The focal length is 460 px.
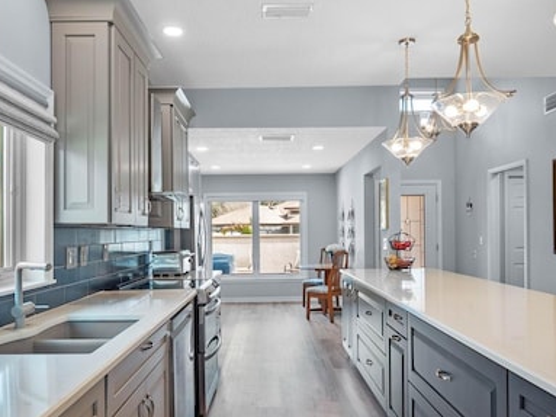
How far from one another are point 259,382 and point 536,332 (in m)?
2.62

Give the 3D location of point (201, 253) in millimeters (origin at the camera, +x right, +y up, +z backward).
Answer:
(-972, -571, -5806)

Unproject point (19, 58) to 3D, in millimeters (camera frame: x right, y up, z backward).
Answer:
(-1155, 666, -2060)

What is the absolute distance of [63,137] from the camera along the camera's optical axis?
7.80 feet

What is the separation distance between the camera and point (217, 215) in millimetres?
8724

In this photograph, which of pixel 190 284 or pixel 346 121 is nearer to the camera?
pixel 190 284

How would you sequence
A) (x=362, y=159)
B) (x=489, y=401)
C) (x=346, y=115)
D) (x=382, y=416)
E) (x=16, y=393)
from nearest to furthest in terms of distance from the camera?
(x=16, y=393)
(x=489, y=401)
(x=382, y=416)
(x=346, y=115)
(x=362, y=159)

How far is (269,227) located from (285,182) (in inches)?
35.4

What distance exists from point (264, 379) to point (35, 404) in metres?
3.14

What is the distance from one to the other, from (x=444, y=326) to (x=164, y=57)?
293 centimetres

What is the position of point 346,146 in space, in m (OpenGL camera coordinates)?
(0.87, 0.80, -6.02)

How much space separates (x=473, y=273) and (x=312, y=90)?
3911mm

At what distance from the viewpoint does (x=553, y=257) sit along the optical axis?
491 cm

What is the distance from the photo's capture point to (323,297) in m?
6.64

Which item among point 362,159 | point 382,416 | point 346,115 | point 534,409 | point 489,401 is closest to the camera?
point 534,409

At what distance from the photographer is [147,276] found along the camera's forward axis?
4.03 meters

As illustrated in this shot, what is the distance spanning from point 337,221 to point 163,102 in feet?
17.8

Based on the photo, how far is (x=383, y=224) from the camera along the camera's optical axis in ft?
19.4

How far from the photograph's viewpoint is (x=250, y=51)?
3.63 m

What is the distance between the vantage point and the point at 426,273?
4.18 m

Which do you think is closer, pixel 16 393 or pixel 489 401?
pixel 16 393

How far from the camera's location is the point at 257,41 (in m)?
3.43
